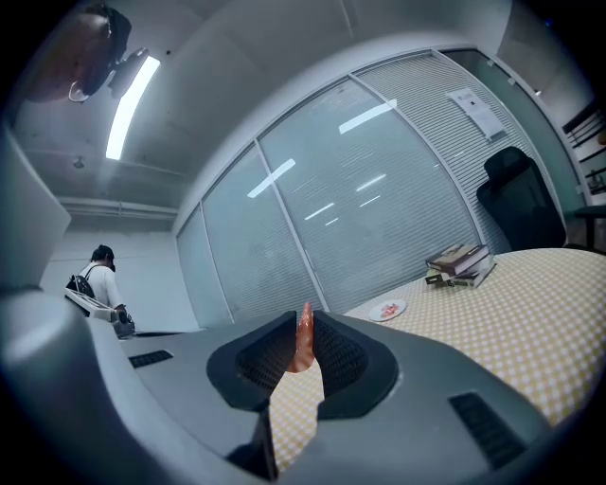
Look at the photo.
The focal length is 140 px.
(1) Between the shrimp at x=304, y=346 and the spot at pixel x=278, y=258, which is further from where the shot was taken?
Solution: The spot at pixel x=278, y=258.
(2) Estimate the camera's range to the spot at pixel x=427, y=162. In meters, please.
Solution: Approx. 0.650 metres.
(3) Report the depth value at the spot at pixel x=326, y=119. In meters, please.
Solution: Approx. 0.925 metres.
(4) What distance separates the spot at pixel x=406, y=156 from the camera, in meters?
Solution: Approx. 0.705 metres.
(5) Can you see whether the spot at pixel x=379, y=226 or the spot at pixel x=236, y=156 is farther from the camera?
Solution: The spot at pixel x=236, y=156.
